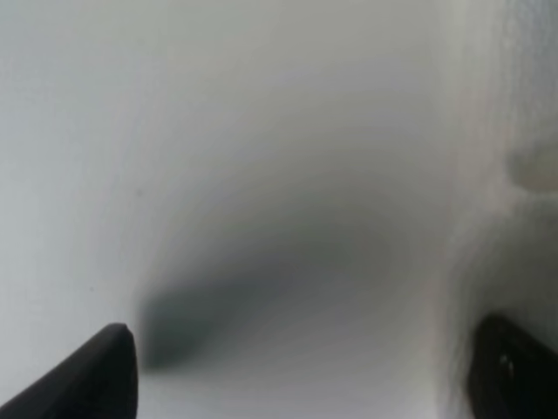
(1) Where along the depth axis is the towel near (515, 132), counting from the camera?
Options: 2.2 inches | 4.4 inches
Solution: 4.4 inches
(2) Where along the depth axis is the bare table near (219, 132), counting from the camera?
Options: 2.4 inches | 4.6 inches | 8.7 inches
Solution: 4.6 inches
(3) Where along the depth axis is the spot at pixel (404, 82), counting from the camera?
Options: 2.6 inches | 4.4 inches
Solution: 4.4 inches
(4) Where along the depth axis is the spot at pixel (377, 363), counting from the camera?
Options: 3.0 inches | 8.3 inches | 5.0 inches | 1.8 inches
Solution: 5.0 inches
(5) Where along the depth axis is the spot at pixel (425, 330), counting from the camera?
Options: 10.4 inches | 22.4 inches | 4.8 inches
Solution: 4.8 inches
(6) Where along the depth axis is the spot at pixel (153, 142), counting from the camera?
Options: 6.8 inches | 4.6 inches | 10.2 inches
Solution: 4.6 inches
